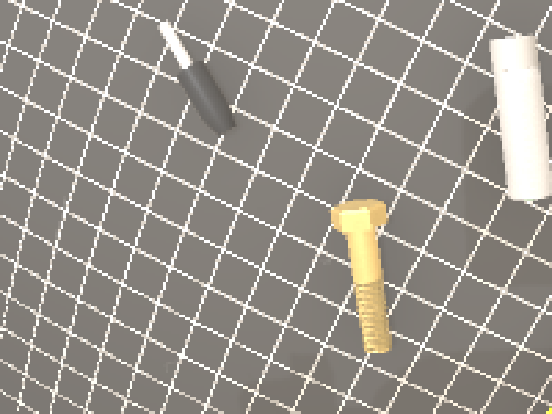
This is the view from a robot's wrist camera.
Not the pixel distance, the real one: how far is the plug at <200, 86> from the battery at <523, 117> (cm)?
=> Around 10.1cm.
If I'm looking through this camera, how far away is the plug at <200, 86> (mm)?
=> 220mm or so.
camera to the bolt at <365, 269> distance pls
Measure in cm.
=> Close to 21.7cm.
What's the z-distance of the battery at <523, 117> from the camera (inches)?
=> 7.6in.
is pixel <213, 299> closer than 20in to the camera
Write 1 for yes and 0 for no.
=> 1
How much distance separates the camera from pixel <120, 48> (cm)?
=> 23.5cm or so.
